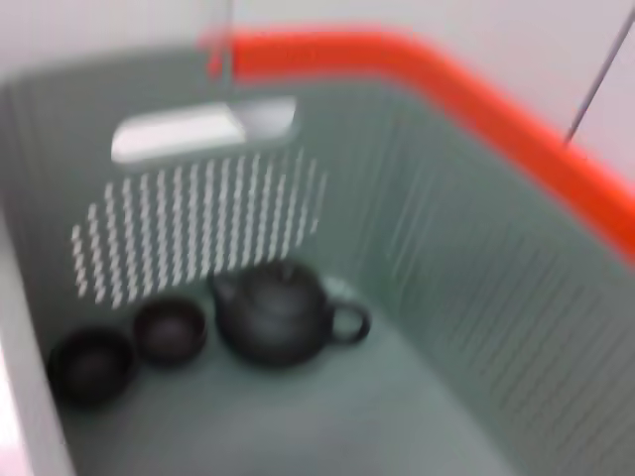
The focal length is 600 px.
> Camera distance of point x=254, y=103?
roughly 34.5 cm
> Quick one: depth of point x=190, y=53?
roughly 30.5 cm
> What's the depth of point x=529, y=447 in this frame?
roughly 36.7 cm
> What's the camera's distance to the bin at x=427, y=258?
roughly 39.7 cm
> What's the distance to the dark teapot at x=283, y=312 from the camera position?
roughly 37.7 cm
